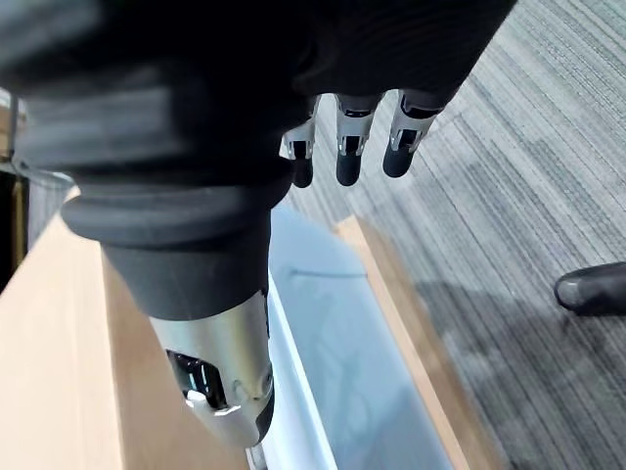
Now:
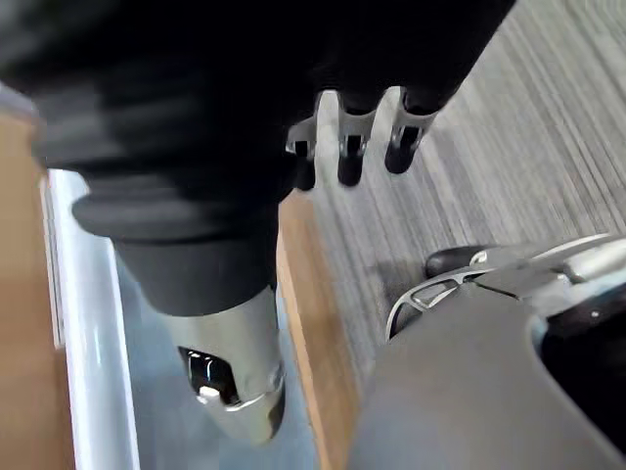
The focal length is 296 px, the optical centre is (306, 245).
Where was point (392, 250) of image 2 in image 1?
[505, 280]
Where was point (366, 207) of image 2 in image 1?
[460, 236]
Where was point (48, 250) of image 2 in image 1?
hidden
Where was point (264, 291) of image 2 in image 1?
on the gripper
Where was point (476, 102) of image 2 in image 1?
[570, 104]
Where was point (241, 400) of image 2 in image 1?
on the gripper
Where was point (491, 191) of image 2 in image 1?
[615, 196]
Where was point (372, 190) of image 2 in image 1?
[462, 216]
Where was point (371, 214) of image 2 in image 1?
[468, 244]
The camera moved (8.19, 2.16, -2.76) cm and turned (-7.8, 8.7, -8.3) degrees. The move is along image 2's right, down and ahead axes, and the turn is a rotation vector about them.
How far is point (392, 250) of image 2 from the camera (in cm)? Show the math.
Match in image 1: (505, 280)
Lens distortion: small
With the camera's turn undone = (505, 280) rotated by (7.8, -8.7, 8.3) degrees = (440, 261)
Parallax in x = 440 - 392 = 48 px
Pixels from centre = 440 - 306 = 134 px
Depth = (focal length * move right - pixels from centre * move ahead) / parallax = (296 * 8.19 - 134 * (-2.76)) / 48 = (2424.24 - (-369.84)) / 48 = 2794.08 / 48 = 58.2 cm
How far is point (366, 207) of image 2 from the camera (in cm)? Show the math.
Match in image 1: (460, 236)
Lens distortion: small
With the camera's turn undone = (460, 236) rotated by (7.8, -8.7, 8.3) degrees = (410, 215)
Parallax in x = 410 - 366 = 44 px
Pixels from centre = 410 - 306 = 104 px
Depth = (focal length * move right - pixels from centre * move ahead) / parallax = (296 * 8.19 - 104 * (-2.76)) / 44 = (2424.24 - (-287.04)) / 44 = 2711.28 / 44 = 61.6 cm
